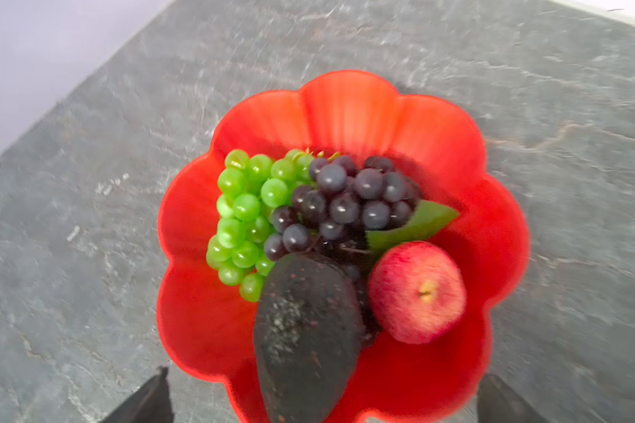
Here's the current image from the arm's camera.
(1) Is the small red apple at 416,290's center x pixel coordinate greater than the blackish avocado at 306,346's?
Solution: yes
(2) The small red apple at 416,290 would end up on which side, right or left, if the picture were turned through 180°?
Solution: left
